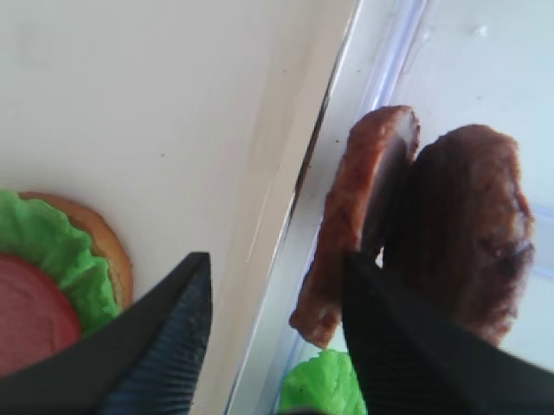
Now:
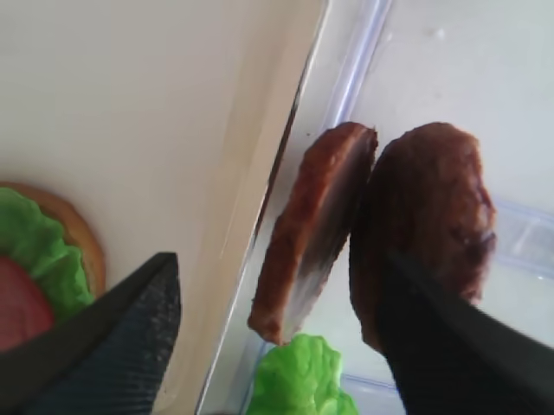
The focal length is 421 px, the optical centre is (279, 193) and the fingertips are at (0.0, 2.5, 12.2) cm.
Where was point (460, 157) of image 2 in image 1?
[496, 161]
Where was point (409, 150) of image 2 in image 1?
[442, 154]
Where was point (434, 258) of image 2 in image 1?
[463, 272]
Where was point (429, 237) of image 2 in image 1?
[458, 248]
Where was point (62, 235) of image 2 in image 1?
[89, 246]
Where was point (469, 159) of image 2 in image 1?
[505, 163]
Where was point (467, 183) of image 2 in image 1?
[502, 190]
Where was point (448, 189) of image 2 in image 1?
[481, 196]
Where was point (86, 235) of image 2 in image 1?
[114, 246]
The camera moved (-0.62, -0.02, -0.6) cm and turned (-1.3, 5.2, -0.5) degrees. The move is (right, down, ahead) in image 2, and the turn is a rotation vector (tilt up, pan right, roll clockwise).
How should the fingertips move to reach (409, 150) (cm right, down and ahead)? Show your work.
Same point in image 1: (442, 154)
Lens distortion: small
With the camera's turn undone = (442, 154) rotated by (1.3, -5.2, 0.5) degrees = (400, 147)
Parallax in x = 400 - 409 = -9 px, too small to triangulate
Estimated depth: about 15.5 cm
Right of the camera = (x - centre x) * depth / focal length = (409 - 279) * 15.5 / 421 = 4.8 cm
Down from the camera = (y - centre y) * depth / focal length = (150 - 193) * 15.5 / 421 = -1.6 cm
Offset = (right, down, depth) - fingertips = (4.8, -1.6, 15.5) - (0.0, 2.5, 12.2) = (4.8, -4.1, 3.3) cm
Between the fingers? no
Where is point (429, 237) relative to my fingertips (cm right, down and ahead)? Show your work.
Same point in image 1: (458, 248)
Lens distortion: small
With the camera's turn undone = (458, 248) rotated by (1.3, -5.2, 0.5) degrees = (414, 238)
Parallax in x = 414 - 429 = -15 px
Pixels from centre = 414 - 279 = 135 px
Depth = (focal length * move right - pixels from centre * move ahead) / parallax = (421 * (-0.62) - 135 * (-0.6)) / (-15) = (-261.02 - (-81)) / (-15) = -180.02 / (-15) = 12.0 cm
Right of the camera = (x - centre x) * depth / focal length = (429 - 279) * 12.0 / 421 = 4.3 cm
Down from the camera = (y - centre y) * depth / focal length = (237 - 193) * 12.0 / 421 = 1.3 cm
Offset = (right, down, depth) - fingertips = (4.3, 1.3, 12.0) - (0.0, 2.5, 12.2) = (4.3, -1.2, -0.2) cm
Between the fingers? maybe
